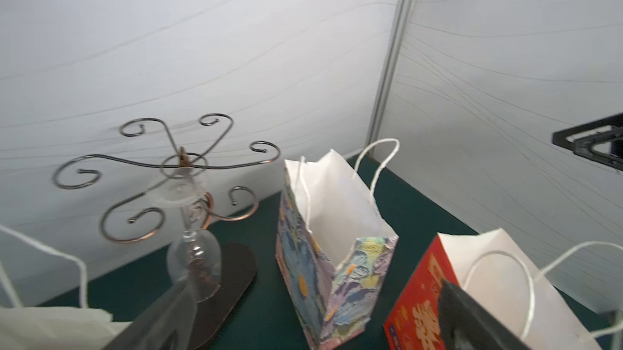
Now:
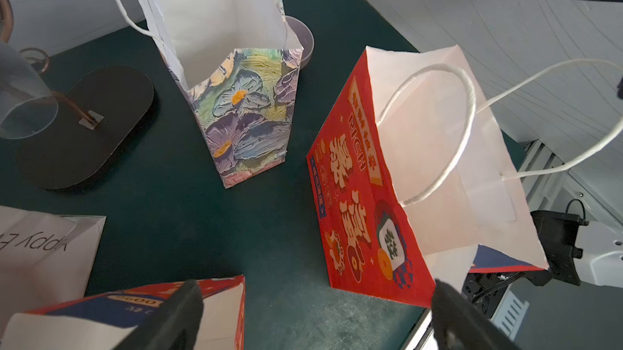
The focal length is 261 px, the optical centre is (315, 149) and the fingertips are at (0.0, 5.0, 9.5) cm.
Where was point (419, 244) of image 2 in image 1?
out of view
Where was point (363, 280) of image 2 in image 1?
out of view
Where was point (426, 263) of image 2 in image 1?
out of view
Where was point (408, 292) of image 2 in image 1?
out of view
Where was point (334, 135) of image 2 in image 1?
[416, 301]
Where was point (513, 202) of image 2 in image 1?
out of view
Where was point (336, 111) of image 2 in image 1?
[416, 281]
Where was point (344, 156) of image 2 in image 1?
[431, 321]
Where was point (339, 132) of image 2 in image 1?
[422, 298]
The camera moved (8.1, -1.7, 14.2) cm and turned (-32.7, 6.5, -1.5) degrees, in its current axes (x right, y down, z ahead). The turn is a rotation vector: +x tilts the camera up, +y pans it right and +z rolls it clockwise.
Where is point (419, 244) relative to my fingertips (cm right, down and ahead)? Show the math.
Match in image 1: out of view, so can't triangulate
Depth ~ 24.4 cm
Right of the camera ~ 9.8 cm
Down from the camera ~ 8.3 cm
From the fingertips = (right, down, depth) - fingertips = (9.8, 8.3, 24.4) - (0.0, 5.0, 9.5) = (9.8, 3.3, 14.9) cm
Would the fingertips close on that exact spot? no
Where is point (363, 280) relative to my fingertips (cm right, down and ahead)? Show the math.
Match in image 1: out of view, so can't triangulate
Depth ~ 28.1 cm
Right of the camera ~ 5.2 cm
Down from the camera ~ 13.3 cm
From the fingertips = (right, down, depth) - fingertips = (5.2, 13.3, 28.1) - (0.0, 5.0, 9.5) = (5.2, 8.3, 18.6) cm
Would the fingertips close on that exact spot? no
